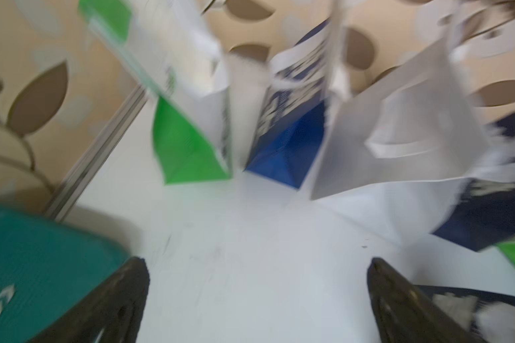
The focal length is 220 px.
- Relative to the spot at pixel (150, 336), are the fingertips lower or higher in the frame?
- Higher.
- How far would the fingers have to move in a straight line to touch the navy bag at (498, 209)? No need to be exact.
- Roughly 37 cm.
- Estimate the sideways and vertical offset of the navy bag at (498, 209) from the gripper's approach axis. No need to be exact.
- Right: 31 cm, down: 11 cm.
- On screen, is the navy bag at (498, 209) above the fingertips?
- Yes.
